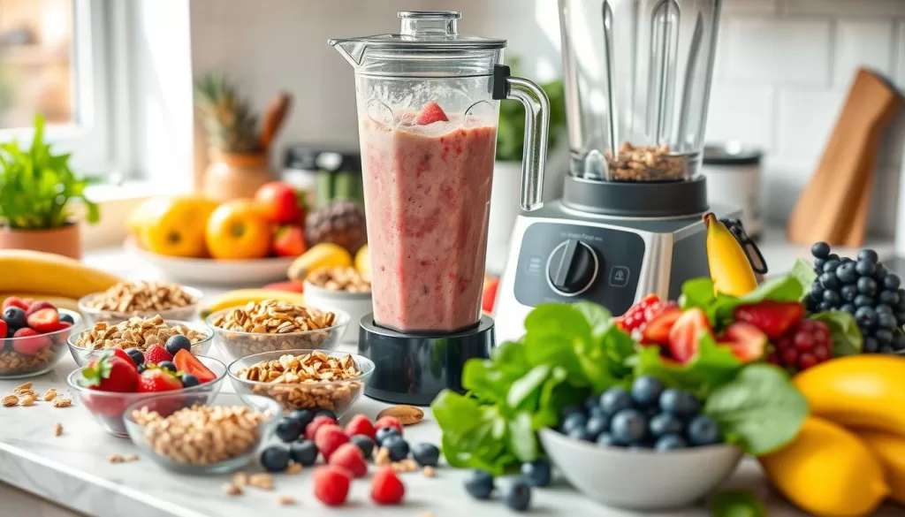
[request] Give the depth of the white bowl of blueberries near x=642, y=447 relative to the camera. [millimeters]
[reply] It's roughly 1079 mm from the lens.
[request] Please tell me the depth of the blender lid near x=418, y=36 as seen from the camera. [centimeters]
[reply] I'd estimate 130.0 cm.
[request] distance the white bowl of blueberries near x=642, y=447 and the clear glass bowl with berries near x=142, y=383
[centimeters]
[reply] Roughly 39.5 cm in a straight line.
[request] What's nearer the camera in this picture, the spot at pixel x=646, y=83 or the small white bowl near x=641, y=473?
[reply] The small white bowl near x=641, y=473, by the look of it.
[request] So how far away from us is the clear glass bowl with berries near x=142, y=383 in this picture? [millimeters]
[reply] 1242 mm or so.
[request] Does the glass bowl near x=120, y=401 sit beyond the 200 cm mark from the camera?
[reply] Nope
